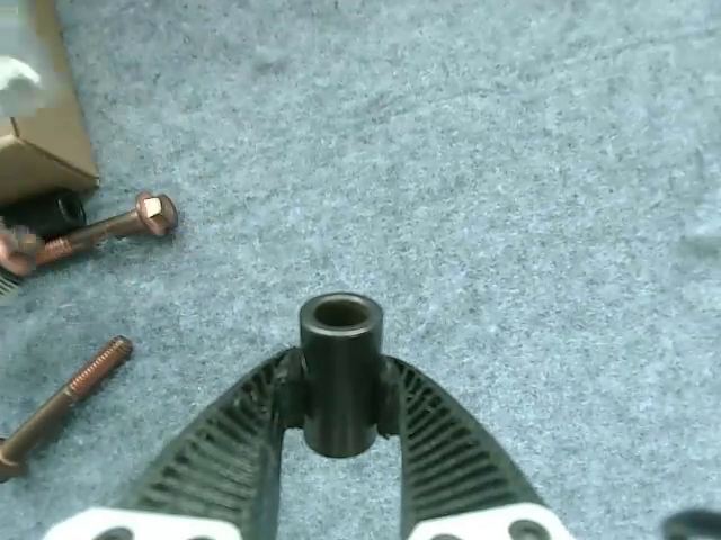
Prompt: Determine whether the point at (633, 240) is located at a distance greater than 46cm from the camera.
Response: No.

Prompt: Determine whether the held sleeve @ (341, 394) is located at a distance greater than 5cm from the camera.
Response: Yes.

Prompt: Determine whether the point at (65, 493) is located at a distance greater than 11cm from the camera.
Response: Yes.

